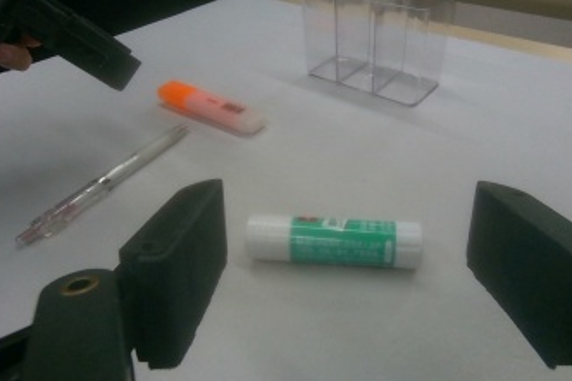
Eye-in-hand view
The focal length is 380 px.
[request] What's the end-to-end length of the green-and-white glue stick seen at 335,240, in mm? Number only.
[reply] 95
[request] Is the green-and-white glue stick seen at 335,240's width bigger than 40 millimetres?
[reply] No
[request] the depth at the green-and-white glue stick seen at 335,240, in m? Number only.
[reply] 0.200
